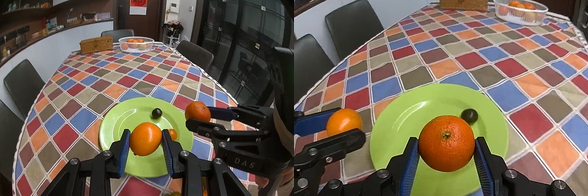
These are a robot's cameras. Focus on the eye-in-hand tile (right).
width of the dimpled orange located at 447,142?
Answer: That'd be about 3.9 centimeters.
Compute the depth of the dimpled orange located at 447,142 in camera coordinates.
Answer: It's about 10.5 centimeters away.
